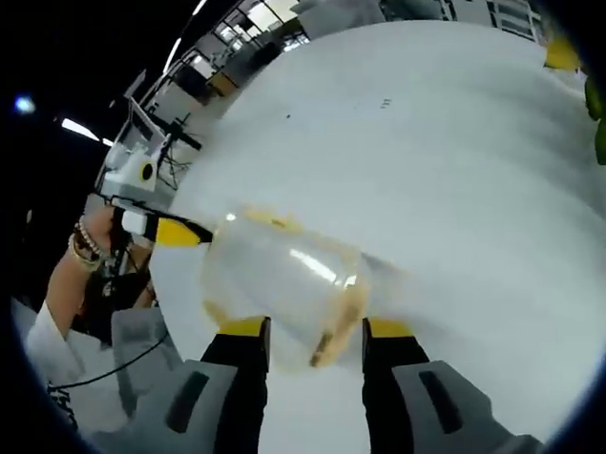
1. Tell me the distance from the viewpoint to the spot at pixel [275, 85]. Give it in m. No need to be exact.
0.53 meters
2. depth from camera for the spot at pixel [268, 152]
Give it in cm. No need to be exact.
36 centimeters
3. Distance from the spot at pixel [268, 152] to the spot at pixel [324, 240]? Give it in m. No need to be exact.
0.23 meters
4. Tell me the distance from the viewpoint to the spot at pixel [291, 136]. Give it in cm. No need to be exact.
34 centimeters
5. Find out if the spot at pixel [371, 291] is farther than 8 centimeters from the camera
Yep
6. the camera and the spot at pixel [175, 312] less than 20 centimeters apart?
Nope
